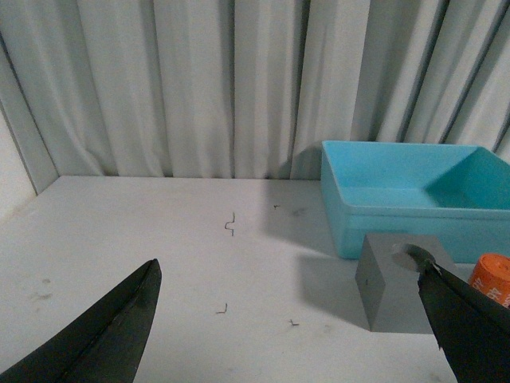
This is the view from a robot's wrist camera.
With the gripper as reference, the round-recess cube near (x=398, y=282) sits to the right.
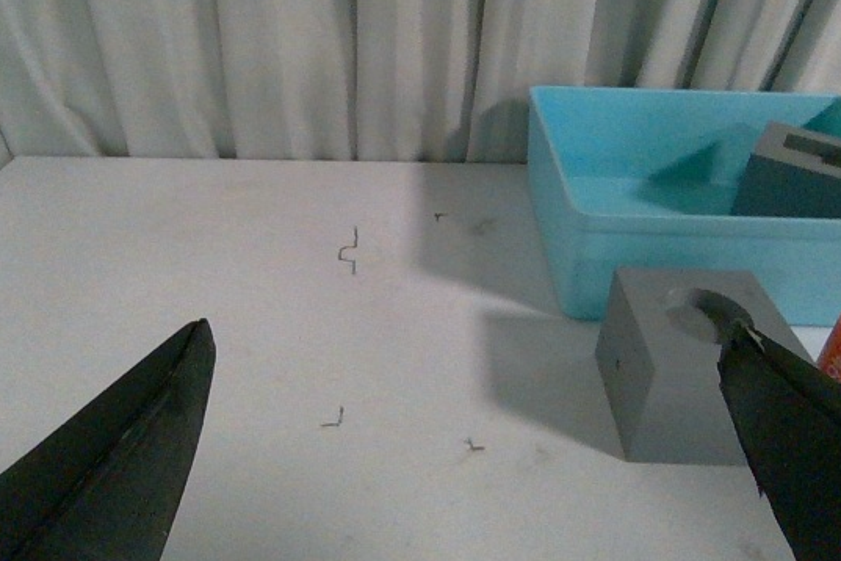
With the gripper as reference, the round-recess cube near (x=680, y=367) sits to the right.
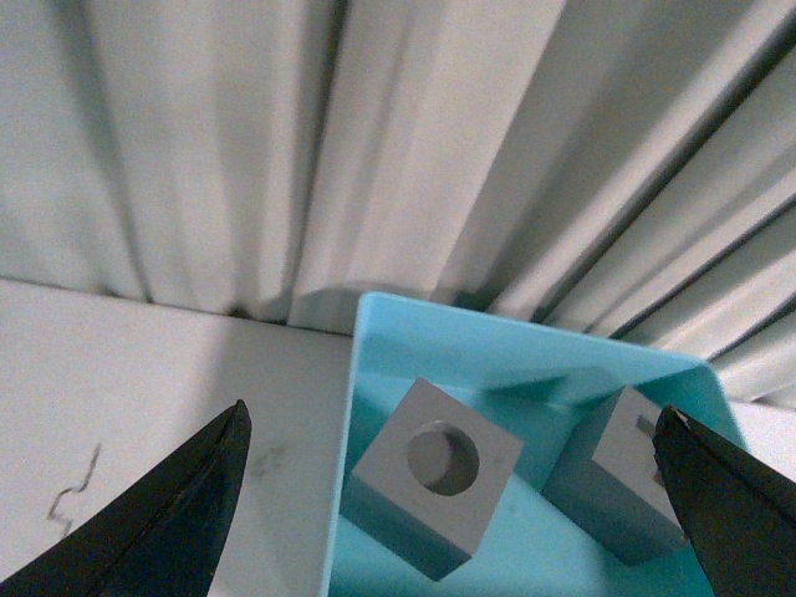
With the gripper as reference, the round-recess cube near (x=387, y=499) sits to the left.
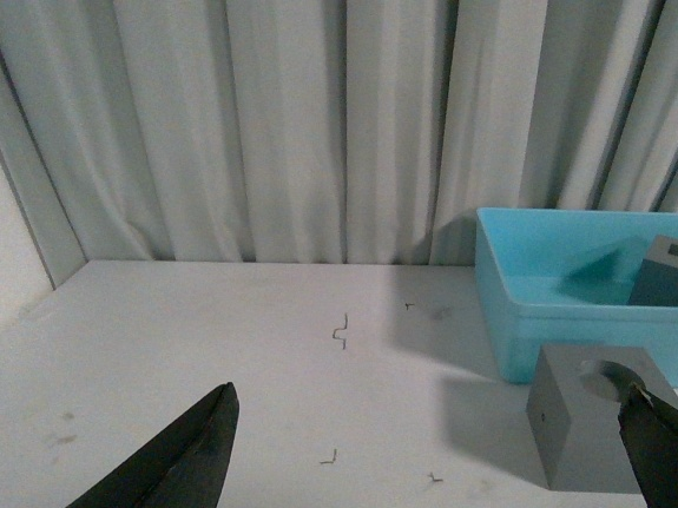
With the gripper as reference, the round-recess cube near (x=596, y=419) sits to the right.
